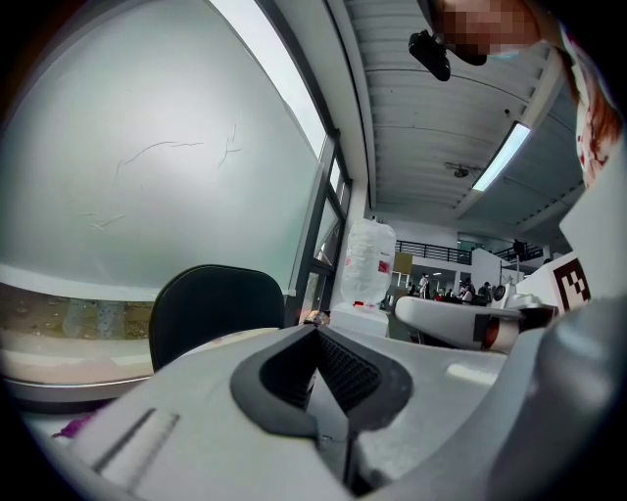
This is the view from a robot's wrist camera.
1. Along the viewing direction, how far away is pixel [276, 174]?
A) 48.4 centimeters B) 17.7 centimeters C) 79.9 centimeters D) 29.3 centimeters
C)
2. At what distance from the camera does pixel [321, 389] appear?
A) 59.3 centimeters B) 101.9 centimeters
A)
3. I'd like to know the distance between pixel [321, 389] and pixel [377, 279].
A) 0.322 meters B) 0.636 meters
B)
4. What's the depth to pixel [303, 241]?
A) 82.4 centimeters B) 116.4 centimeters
B)
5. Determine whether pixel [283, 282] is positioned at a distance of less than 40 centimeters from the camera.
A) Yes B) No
B)
